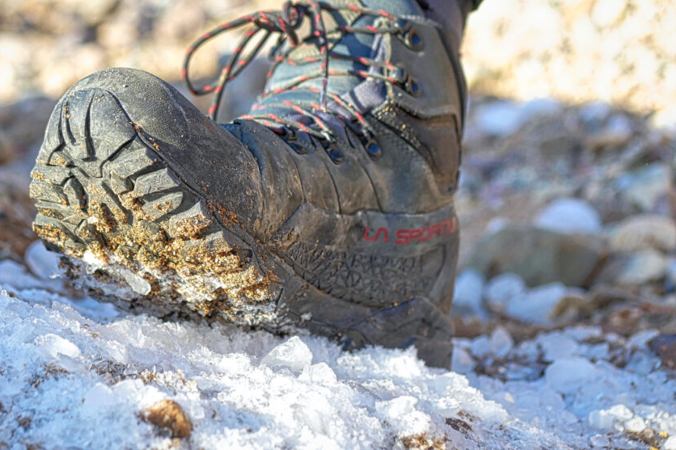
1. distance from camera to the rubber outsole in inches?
13.7 inches
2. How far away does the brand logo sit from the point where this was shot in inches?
17.5 inches
